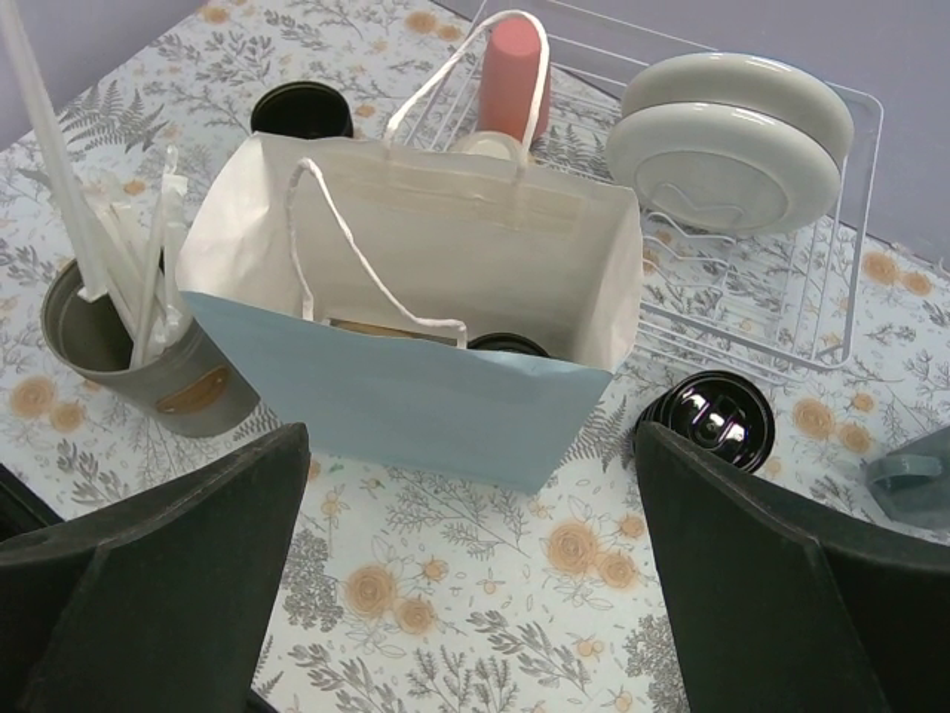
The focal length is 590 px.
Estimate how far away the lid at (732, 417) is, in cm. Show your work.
Real size ≈ 8.4 cm
Edge pixels: (678, 387), (773, 441)
Size in the image = √((773 − 678)² + (441 − 387)²) = 109 px
Depth = focal length × real size ÷ size in the image = 590 × 8.4 ÷ 109 = 45.5 cm
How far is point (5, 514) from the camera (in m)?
0.488
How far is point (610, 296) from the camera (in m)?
0.316
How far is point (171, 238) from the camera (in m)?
0.389
